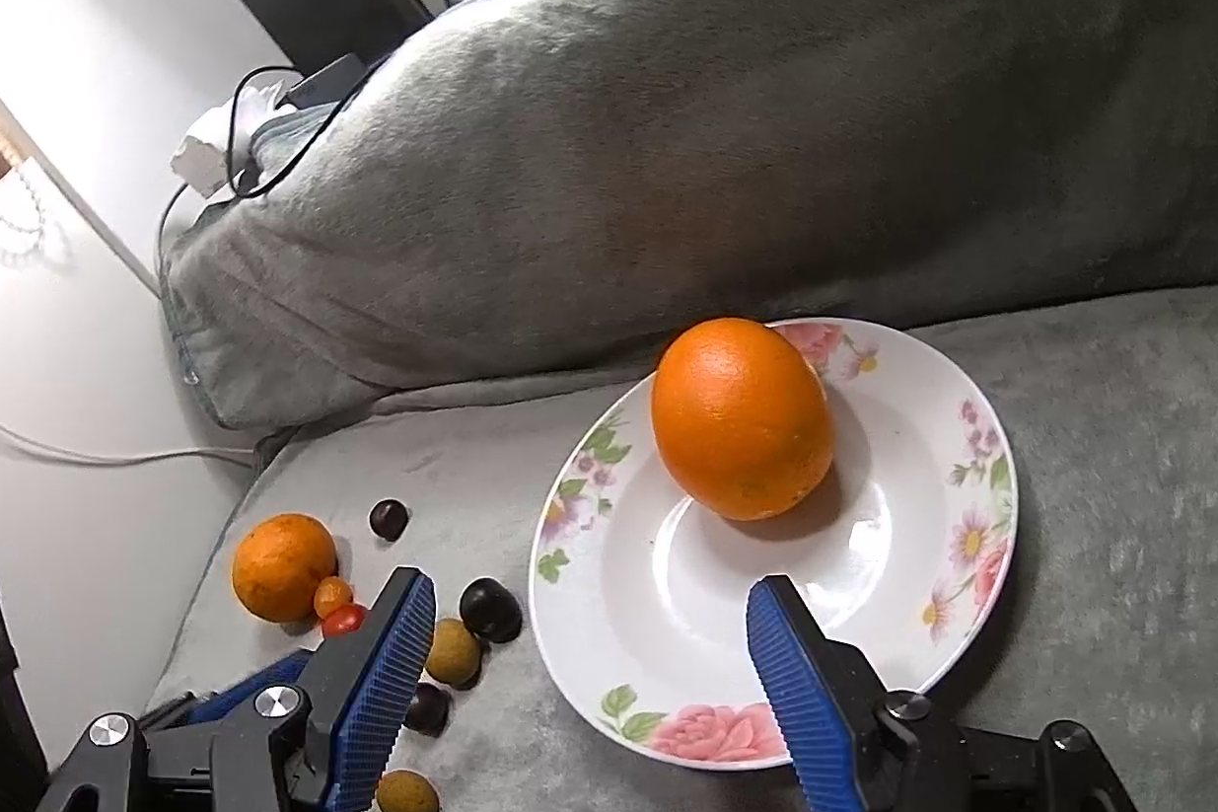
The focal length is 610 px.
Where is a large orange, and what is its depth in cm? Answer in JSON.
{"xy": [742, 425], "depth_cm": 19.1}
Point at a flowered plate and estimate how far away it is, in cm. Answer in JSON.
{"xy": [895, 551], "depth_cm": 18.1}
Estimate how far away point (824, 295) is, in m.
0.25
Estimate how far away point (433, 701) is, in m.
0.24
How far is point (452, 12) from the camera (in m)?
0.23
